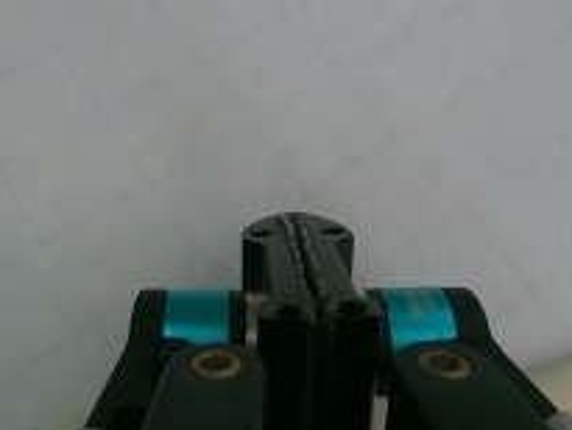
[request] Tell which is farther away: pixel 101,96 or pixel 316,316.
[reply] pixel 101,96
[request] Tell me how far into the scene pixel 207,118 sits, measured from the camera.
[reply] 12.7 centimetres
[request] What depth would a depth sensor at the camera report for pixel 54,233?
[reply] 11.2 centimetres
